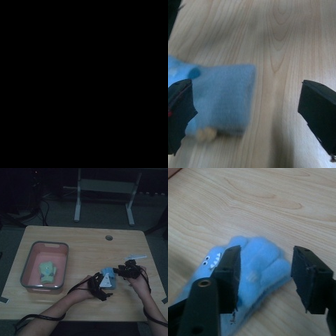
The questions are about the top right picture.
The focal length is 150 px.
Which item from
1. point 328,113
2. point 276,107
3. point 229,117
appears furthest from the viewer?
point 276,107

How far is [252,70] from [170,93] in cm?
9.5

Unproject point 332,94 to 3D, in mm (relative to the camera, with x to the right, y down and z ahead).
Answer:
(41, 5, 84)

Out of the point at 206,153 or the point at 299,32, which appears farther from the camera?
the point at 299,32

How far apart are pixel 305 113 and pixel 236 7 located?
0.199 m

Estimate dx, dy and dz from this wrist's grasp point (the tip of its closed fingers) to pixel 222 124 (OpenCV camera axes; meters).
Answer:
(-0.020, 0.027, 0.013)

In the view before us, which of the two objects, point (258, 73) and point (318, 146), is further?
point (258, 73)

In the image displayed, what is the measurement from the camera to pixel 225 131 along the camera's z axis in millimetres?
133

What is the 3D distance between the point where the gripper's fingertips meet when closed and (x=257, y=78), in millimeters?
53

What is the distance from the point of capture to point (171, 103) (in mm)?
67

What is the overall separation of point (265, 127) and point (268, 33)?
0.119m

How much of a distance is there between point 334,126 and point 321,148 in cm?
6.1

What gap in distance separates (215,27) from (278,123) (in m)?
0.159

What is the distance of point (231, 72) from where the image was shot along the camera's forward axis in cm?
15.0

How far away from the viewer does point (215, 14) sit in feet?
0.758

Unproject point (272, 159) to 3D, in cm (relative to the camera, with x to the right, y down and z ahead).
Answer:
(1.6, 6.0, 12.4)

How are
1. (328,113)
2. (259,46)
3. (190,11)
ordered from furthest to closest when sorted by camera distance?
(190,11), (259,46), (328,113)

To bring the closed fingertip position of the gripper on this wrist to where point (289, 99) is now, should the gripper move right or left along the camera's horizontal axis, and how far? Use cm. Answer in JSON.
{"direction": "right", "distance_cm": 4.0}

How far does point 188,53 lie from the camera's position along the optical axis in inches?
7.63

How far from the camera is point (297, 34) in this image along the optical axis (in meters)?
0.192

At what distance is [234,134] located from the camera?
0.135 m

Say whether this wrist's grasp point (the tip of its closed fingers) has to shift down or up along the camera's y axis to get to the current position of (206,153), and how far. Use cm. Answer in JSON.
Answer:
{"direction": "down", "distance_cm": 5.4}

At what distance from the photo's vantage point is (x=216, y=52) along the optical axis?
19.0 centimetres

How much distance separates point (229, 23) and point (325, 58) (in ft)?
0.438

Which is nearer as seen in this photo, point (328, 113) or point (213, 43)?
point (328, 113)

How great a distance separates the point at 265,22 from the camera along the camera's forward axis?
21.0cm

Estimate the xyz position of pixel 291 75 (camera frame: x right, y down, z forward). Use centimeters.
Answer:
(4.0, -0.8, 16.2)
